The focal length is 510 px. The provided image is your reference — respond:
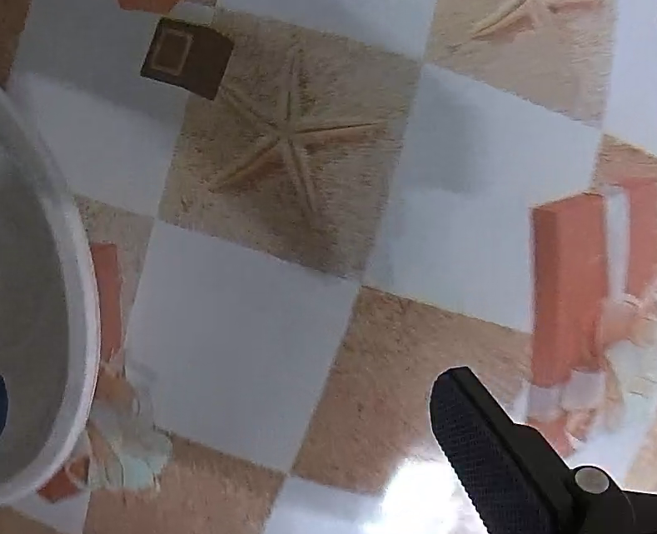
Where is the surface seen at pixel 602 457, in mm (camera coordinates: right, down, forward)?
(104, 70, 161)

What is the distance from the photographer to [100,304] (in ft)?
0.48

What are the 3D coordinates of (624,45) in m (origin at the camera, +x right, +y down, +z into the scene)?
(0.102, -0.067, 0.138)

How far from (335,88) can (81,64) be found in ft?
0.26

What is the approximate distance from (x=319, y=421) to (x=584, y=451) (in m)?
0.10

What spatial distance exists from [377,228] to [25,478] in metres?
0.12

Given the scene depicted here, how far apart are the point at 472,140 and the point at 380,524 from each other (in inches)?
4.98

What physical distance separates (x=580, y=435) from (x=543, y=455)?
0.09 meters

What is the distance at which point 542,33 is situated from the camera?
0.449 feet

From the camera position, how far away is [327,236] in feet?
0.48

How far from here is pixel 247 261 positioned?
14.6 centimetres

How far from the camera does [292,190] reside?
143mm

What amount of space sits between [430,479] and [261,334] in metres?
0.07

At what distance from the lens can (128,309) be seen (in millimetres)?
147

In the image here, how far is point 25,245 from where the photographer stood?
14.3 cm

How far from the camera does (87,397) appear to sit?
10.6 cm

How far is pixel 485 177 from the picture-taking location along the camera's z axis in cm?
14.4

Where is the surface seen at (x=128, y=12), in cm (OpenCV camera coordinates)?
(-5.7, -7.6, 13.2)
